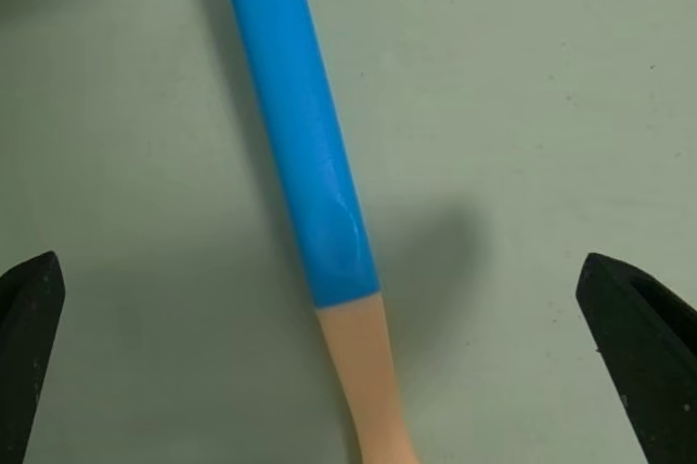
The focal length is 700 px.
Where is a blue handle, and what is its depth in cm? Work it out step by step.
Location: (272, 20)
Endpoints: (262, 117), (331, 99)
Apparent size = sqrt((331 - 262)^2 + (117 - 99)^2) = 71 px
Real size: about 1.4 cm
Distance from the camera = focal length * real size / apparent size = 700 * 1.4 / 71 = 13.8 cm
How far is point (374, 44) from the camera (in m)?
0.15
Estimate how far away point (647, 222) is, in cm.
15.6
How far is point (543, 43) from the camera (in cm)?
15.3
